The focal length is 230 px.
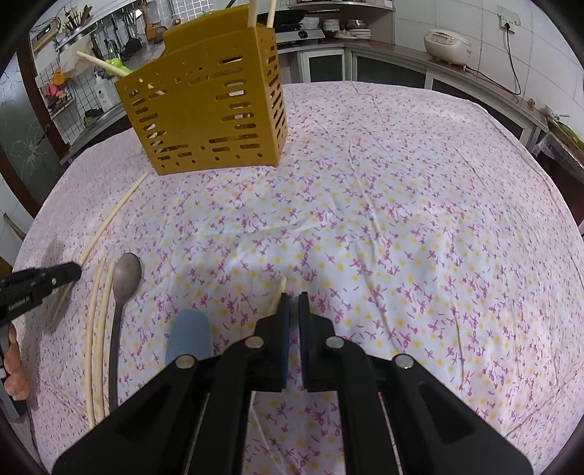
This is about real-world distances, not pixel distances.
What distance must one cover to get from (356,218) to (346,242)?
0.075 ft

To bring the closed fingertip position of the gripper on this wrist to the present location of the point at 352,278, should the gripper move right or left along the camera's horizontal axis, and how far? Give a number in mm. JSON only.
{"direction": "right", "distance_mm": 36}

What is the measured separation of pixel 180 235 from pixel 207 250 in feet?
0.111

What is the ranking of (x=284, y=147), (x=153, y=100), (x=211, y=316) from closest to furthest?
(x=211, y=316)
(x=153, y=100)
(x=284, y=147)

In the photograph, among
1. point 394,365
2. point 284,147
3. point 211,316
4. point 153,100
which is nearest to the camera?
point 394,365

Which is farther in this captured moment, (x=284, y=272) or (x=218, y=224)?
(x=218, y=224)

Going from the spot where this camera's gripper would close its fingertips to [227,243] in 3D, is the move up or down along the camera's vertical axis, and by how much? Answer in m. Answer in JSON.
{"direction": "up", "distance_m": 0.034}

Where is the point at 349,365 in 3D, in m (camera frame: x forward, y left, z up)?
(0.066, -0.019, -0.043)

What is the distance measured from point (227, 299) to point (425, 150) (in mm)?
243

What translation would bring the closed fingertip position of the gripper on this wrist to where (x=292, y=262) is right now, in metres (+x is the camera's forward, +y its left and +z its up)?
(0.016, 0.001, 0.022)

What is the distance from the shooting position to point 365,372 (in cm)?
6.2

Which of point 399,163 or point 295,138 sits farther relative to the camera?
point 295,138

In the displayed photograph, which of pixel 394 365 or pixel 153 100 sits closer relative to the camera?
pixel 394 365

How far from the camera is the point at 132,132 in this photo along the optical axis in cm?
35.4

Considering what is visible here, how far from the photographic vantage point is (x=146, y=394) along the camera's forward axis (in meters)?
0.047

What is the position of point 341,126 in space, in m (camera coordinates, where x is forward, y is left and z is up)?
(0.240, -0.058, 0.136)

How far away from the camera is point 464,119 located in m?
0.256

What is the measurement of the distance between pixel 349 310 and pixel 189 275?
0.360 ft

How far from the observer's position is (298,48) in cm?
80.8

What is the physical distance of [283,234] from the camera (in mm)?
158

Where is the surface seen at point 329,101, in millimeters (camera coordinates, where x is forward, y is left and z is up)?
(287, -55, 207)

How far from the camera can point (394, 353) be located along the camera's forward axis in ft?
0.343

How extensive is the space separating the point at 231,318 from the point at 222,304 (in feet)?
0.037

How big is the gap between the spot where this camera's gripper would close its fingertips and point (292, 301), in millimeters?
2

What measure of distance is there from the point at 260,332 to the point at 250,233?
85 millimetres

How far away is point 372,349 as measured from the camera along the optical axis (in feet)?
0.355

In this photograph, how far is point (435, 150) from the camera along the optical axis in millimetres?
203
